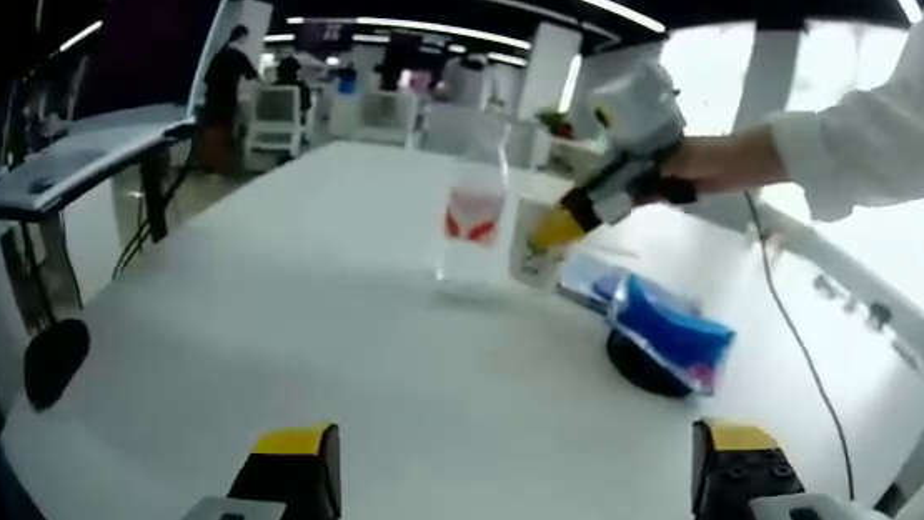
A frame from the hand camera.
Would you mind estimating how wide the bottle is? -> 52 mm.
Q: distance between the blue plastic packet at x=688, y=342 and the bottle at x=473, y=245? -> 228 mm.
What depth does the camera see the bottle at? -> 333 mm.
